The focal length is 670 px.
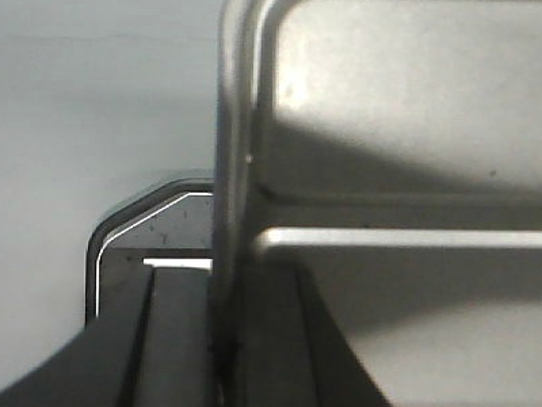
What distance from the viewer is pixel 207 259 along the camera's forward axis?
0.826 m

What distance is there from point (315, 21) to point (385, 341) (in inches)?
3.06

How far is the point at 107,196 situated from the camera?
0.955 metres

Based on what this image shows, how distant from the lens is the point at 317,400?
8.5 centimetres

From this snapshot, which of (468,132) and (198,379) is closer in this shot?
(198,379)

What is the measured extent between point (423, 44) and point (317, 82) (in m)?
0.023

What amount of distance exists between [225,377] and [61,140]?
878 mm

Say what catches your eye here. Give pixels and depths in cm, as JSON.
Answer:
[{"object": "silver tray", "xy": [442, 103], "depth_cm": 14.2}]

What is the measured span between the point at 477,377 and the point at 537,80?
0.074 m

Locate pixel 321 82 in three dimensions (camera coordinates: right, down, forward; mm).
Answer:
(10, -24, 134)

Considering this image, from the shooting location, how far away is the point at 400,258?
151 mm

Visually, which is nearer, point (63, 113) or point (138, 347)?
point (138, 347)

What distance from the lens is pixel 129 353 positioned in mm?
93

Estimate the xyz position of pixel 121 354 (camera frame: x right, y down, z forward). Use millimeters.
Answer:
(-21, 21, 92)

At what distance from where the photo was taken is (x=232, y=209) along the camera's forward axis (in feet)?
0.417

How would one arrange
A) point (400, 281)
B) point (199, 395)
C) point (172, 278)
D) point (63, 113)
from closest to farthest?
1. point (199, 395)
2. point (172, 278)
3. point (400, 281)
4. point (63, 113)

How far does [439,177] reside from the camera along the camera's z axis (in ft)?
0.485

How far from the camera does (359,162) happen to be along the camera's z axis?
5.61 inches
